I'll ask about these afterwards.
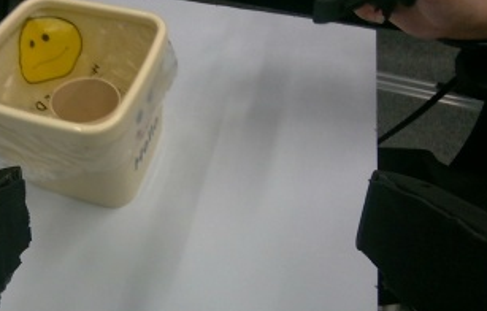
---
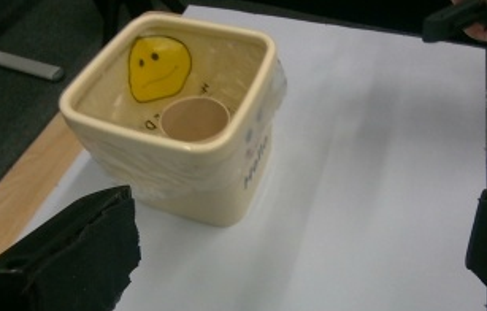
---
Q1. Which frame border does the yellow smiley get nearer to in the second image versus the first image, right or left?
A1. Right

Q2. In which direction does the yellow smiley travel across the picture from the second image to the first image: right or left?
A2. Left

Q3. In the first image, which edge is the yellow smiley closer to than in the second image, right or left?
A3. Left

